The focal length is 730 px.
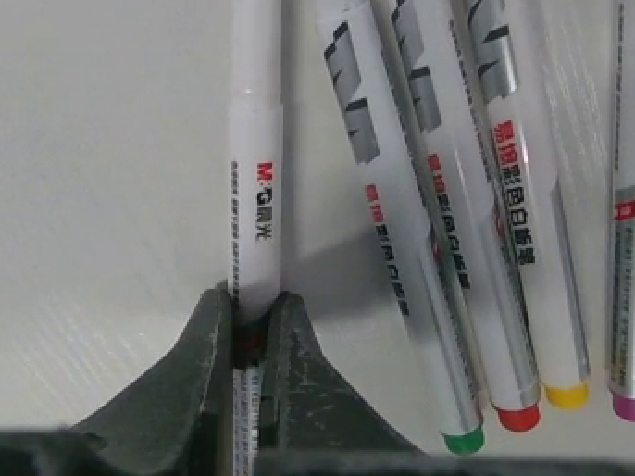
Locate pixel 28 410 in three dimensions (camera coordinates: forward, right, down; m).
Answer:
(0.158, -0.064, 0.038)

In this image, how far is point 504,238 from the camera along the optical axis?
0.140 m

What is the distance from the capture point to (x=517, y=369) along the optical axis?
150mm

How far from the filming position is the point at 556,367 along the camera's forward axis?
0.491 ft

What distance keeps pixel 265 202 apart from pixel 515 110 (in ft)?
0.154

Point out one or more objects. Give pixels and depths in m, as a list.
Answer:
- orange-tipped pen (256, 139): 0.125 m

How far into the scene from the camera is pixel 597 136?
13.4cm

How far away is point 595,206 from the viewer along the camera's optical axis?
0.141 m

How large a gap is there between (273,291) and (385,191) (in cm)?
2.8

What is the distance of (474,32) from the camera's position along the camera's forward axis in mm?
121

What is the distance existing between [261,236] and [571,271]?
61mm

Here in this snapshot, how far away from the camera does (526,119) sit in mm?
128

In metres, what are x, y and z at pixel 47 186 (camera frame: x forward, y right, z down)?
(0.134, -0.051, -0.010)

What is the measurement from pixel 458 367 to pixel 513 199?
0.038 meters

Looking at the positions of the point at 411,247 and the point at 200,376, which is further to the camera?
the point at 411,247

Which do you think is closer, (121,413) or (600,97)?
(121,413)

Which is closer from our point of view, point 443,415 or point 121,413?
point 121,413

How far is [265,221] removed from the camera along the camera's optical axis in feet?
0.433
